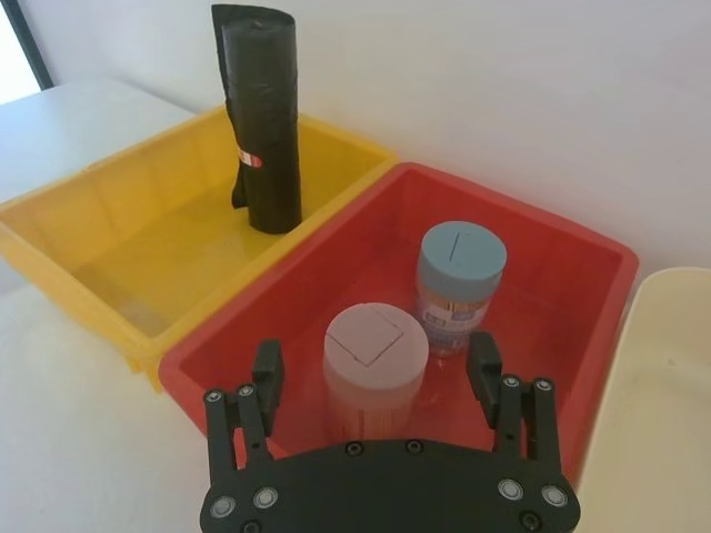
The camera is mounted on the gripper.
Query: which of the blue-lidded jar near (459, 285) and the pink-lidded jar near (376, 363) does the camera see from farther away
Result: blue-lidded jar
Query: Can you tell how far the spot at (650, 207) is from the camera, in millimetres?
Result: 297
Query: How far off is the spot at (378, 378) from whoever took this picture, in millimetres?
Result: 192
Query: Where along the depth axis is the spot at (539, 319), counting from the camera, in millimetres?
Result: 320
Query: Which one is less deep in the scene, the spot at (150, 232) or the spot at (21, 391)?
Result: spot at (21, 391)
